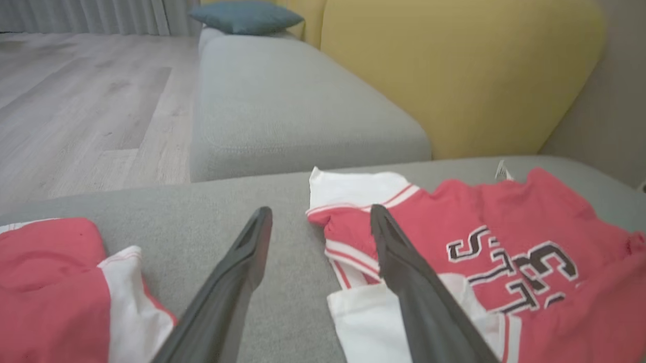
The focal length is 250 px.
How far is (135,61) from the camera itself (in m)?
1.918

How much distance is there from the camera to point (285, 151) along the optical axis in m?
0.501

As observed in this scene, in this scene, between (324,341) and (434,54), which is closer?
(324,341)

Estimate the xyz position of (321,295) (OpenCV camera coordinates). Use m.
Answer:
(-0.001, 0.095, 0.208)

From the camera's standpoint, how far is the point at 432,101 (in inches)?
26.92

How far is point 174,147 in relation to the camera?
1.047 meters

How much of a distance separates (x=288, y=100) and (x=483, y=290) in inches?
20.75

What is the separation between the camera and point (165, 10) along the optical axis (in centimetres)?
273.1

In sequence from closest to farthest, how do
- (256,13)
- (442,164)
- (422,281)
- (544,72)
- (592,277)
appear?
1. (422,281)
2. (592,277)
3. (442,164)
4. (544,72)
5. (256,13)

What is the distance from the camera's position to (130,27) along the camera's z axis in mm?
2687

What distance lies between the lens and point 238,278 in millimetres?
70

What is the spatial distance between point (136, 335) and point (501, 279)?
285 millimetres

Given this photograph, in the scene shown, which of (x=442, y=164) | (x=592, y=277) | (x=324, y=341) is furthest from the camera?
(x=442, y=164)

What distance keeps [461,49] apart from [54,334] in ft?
2.510

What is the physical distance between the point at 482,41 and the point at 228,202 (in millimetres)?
612

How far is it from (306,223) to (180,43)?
3.114m

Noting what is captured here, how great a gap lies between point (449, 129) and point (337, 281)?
569 mm

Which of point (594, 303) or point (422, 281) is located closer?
point (422, 281)

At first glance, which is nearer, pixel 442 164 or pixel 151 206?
pixel 151 206

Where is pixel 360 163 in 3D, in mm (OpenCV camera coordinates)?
(83, -40, 561)

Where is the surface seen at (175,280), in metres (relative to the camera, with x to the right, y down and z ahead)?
(-0.125, 0.083, 0.206)

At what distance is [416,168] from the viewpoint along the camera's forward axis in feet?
1.386

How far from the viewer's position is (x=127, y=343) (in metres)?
0.139
